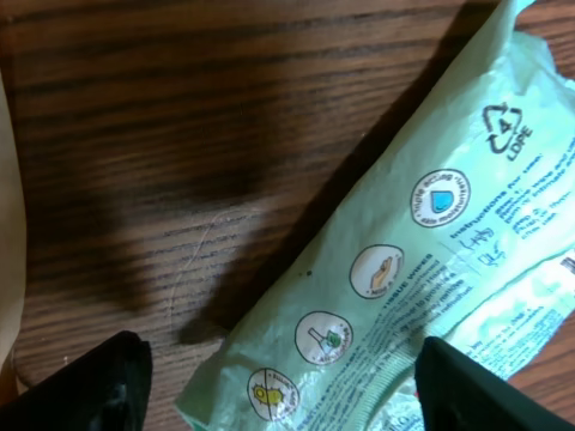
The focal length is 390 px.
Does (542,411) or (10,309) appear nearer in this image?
(542,411)

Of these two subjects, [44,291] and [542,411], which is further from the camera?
[44,291]

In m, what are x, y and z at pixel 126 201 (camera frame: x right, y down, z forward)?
(-0.038, -0.003, 0.091)

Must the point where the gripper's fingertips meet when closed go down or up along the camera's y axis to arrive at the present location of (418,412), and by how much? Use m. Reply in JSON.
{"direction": "down", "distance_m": 0.021}

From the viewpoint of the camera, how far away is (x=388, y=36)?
85 mm

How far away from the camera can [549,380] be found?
155 millimetres

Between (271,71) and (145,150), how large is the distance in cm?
3.3

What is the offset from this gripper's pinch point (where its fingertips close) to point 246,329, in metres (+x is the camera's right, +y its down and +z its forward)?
(-0.007, -0.006, 0.000)

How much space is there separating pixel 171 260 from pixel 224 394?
0.117 ft

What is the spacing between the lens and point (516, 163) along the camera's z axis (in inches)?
3.15

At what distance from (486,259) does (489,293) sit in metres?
0.010

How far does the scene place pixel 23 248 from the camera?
9.0 cm

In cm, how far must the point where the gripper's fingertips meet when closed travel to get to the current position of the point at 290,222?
3.3

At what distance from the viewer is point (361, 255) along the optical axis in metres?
0.087

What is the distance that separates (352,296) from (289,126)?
4.2cm

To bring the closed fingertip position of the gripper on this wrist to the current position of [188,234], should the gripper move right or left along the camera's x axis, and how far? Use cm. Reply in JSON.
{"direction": "left", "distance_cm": 2.2}

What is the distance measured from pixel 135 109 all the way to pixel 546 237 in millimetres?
94

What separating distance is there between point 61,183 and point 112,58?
0.100 ft

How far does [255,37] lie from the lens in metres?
0.080

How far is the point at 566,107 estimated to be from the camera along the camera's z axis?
3.15 inches

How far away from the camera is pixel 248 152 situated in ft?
0.299

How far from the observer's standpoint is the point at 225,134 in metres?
0.088

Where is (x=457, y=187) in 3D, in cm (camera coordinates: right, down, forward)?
(3.5, -0.6, 8.1)

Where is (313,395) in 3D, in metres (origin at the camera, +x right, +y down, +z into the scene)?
(0.006, 0.044, 0.095)

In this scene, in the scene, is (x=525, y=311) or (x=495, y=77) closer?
(x=495, y=77)
